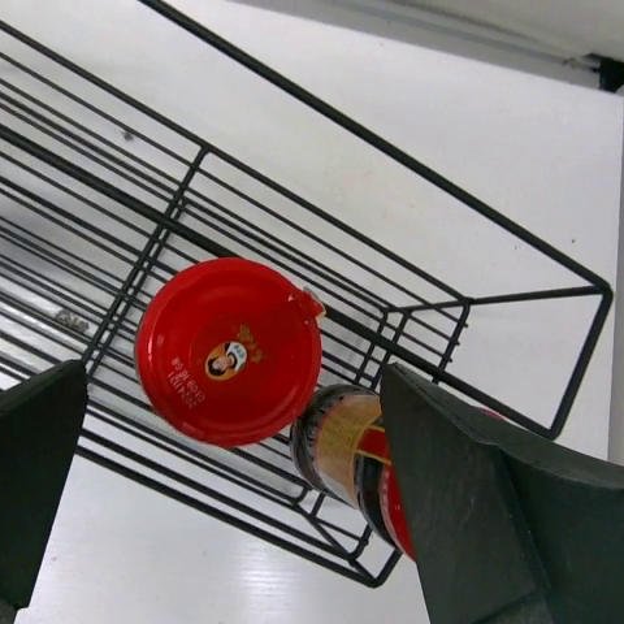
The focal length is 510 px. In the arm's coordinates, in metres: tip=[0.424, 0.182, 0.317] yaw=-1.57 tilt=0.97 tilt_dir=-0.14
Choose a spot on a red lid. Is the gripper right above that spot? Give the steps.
Red lid: pixel (229, 334)
Going straight down, the gripper lands at: (219, 370)
Offset right in the picture ≈ 0.004 m
Offset up in the picture ≈ 0.013 m
Picture right, in the arm's axes = (cos(yaw), sin(yaw)) = (cos(-1.57), sin(-1.57)) = (0.001, -1.000)
Picture up, in the arm's axes = (-sin(yaw), cos(yaw)) = (1.000, 0.001)
Move = offset right · picture right + offset up · picture up = 0.004 · (0.001, -1.000) + 0.013 · (1.000, 0.001) = (0.013, -0.004) m
Target = tip + move = (0.424, 0.182) + (0.013, -0.004) = (0.437, 0.178) m
Distance to move = √(0.013² + (-0.004)²) = 0.014 m
Lined up (within 0.02 m)? 0.014 < 0.02, so yes
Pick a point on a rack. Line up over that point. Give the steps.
Rack: pixel (73, 198)
Going straight down, the gripper lands at: (219, 370)
Offset right in the picture ≈ -0.091 m
Offset up in the picture ≈ 0.135 m
Picture right, in the arm's axes = (cos(yaw), sin(yaw)) = (cos(-1.57), sin(-1.57)) = (0.001, -1.000)
Picture up, in the arm's axes = (-sin(yaw), cos(yaw)) = (1.000, 0.001)
Move = offset right · picture right + offset up · picture up = -0.091 · (0.001, -1.000) + 0.135 · (1.000, 0.001) = (0.135, 0.091) m
Target = tip + move = (0.424, 0.182) + (0.135, 0.091) = (0.559, 0.273) m
Distance to move = √(0.135² + 0.091²) = 0.163 m
Lined up already (within 0.02 m)? 0.163 ≥ 0.02, so no
